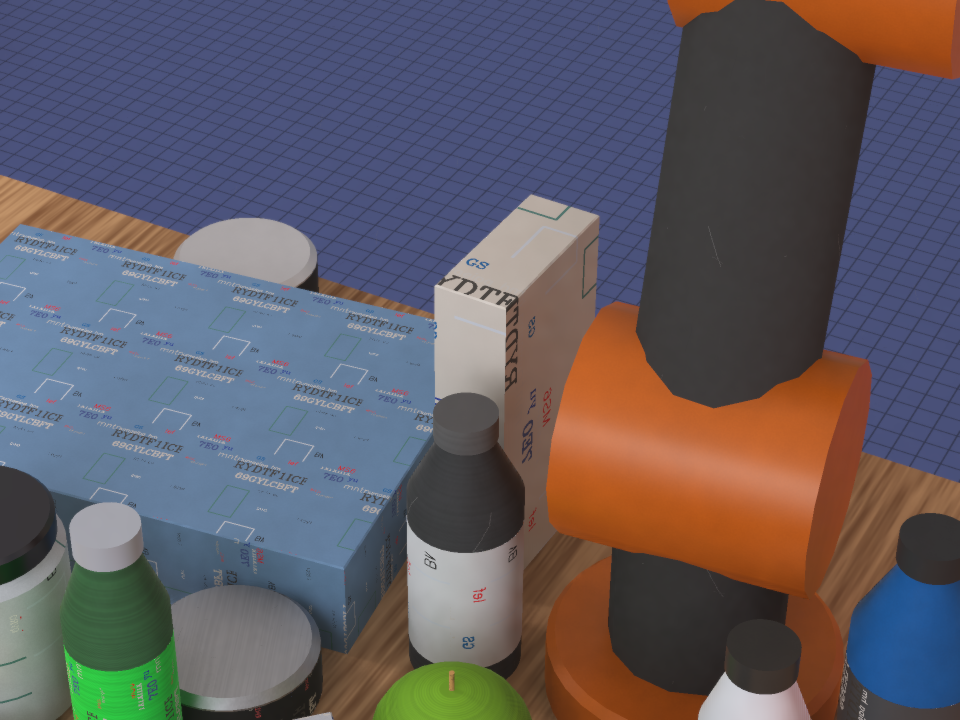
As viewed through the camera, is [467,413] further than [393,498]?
No

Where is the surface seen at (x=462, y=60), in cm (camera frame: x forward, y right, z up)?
(335.8, -2.6, 44.9)

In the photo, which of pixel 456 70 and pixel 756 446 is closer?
pixel 756 446

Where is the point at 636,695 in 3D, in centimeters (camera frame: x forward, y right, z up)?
(103.1, 7.2, -15.4)

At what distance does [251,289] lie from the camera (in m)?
1.25

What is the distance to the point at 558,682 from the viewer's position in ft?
3.44

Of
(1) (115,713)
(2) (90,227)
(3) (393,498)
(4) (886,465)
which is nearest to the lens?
(1) (115,713)

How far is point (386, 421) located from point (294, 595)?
11.5 cm

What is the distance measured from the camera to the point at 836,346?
2779mm

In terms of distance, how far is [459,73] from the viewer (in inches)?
130.96

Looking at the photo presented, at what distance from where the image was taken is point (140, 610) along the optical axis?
3.127ft

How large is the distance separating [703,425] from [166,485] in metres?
0.30

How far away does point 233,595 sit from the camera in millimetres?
1084

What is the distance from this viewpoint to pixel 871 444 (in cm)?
262.3

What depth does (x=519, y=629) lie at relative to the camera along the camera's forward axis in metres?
1.08

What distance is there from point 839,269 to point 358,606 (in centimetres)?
190.6

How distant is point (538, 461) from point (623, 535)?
0.15m
